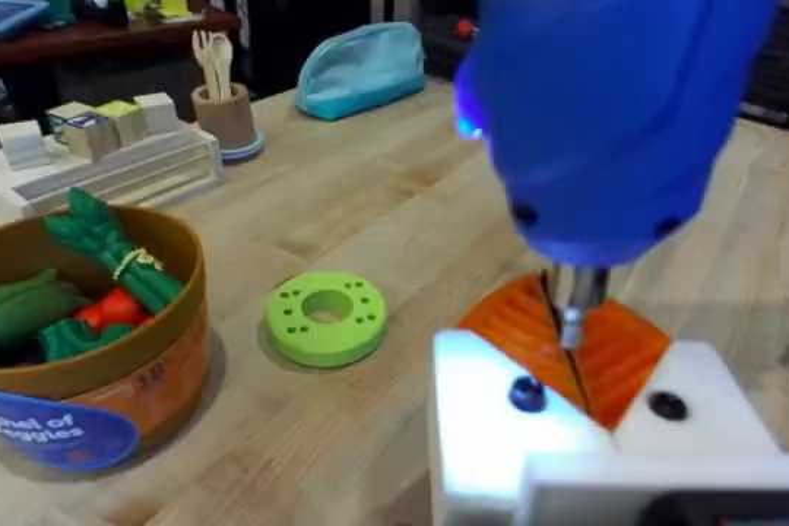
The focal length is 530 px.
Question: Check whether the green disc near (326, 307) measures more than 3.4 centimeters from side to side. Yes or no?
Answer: Yes.

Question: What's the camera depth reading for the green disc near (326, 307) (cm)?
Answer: Roughly 40.8 centimeters.

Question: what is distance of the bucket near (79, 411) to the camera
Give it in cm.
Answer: Roughly 25.3 centimeters.

